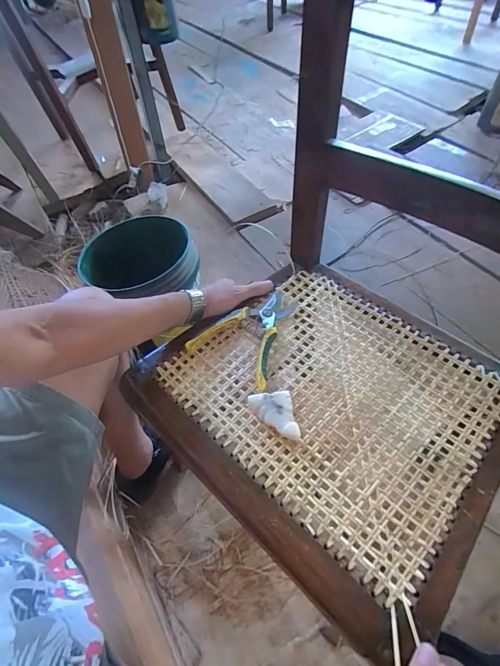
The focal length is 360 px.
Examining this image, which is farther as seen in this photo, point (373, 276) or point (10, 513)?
point (373, 276)

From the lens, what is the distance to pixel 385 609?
1.219 ft

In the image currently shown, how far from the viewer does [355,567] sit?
39.3 centimetres

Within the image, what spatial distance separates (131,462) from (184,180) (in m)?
1.361

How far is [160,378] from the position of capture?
538 mm

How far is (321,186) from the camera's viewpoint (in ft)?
1.743

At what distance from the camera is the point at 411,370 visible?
1.722 ft

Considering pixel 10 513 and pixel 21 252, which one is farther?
pixel 21 252

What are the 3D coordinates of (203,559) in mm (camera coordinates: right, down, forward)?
(-100, 484, 768)

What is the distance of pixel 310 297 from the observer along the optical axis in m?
0.612

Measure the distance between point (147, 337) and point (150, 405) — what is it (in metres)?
0.099

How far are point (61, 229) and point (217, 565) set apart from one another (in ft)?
5.017

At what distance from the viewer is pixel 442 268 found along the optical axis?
1.227 metres

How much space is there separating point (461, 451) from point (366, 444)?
0.387ft

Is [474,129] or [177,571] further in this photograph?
[474,129]

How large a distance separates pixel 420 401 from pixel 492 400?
0.097m

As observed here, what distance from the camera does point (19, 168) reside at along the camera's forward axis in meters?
1.575

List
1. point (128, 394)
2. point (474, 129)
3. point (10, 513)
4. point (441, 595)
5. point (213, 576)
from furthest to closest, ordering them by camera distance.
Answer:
point (474, 129)
point (213, 576)
point (128, 394)
point (10, 513)
point (441, 595)

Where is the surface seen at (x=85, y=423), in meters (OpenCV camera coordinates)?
(-0.238, 0.132, 0.523)

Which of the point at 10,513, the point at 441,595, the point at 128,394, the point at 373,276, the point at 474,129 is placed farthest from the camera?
the point at 474,129

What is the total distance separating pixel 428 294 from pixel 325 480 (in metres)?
0.931

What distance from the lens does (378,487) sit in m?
0.437

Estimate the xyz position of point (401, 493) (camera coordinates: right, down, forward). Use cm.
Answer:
(18.1, 19.3, 43.2)
